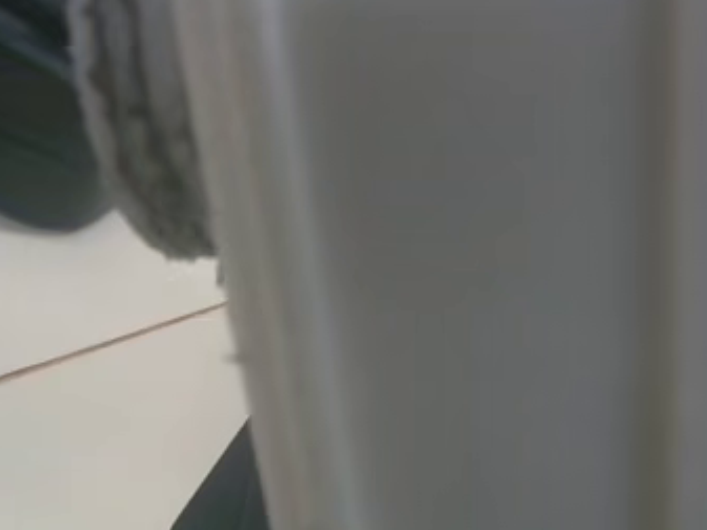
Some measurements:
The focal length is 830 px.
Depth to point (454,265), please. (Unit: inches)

Its depth is about 2 in.

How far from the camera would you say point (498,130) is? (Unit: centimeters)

Maybe 5 cm.

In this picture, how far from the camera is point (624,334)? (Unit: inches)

Looks like 2 in.

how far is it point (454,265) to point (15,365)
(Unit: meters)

Looks like 0.37 m.

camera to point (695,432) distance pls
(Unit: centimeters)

Looks like 6 cm.

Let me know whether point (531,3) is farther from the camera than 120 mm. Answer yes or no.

no

